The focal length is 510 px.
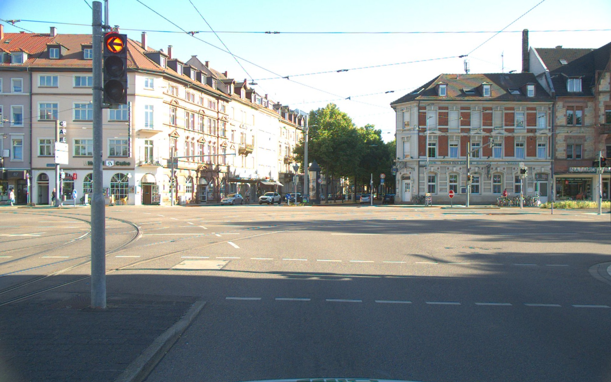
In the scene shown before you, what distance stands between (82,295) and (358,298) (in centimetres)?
376

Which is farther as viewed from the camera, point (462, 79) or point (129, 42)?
point (462, 79)

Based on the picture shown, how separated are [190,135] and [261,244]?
54628 mm

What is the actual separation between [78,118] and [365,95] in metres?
44.5

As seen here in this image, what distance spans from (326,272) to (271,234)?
24.0 feet

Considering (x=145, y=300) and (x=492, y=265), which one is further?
(x=492, y=265)

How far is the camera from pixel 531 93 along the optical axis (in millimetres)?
59130

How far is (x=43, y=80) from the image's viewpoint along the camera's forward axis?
2250 inches

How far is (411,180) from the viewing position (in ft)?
190

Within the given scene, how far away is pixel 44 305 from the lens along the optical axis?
6.25 metres

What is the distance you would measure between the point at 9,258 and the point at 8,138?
54.4 metres

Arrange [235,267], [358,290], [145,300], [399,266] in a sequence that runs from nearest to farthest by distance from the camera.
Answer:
[145,300], [358,290], [235,267], [399,266]

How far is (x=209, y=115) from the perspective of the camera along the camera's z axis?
7072 cm

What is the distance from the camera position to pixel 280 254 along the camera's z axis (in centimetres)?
1137

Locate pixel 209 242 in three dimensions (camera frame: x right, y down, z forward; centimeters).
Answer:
(-270, 140, 1380)

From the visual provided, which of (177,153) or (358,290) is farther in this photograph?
(177,153)

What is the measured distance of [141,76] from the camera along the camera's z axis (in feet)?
188

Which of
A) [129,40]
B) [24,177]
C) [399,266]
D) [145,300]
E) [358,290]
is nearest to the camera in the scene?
[129,40]

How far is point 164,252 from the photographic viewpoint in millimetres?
11470

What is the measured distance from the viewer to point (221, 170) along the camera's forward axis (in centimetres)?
7371

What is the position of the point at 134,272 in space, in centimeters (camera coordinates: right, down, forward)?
(-296, 137, 866)

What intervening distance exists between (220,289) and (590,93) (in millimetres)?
61591

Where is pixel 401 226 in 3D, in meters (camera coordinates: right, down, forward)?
(3.55, 1.42, 19.99)
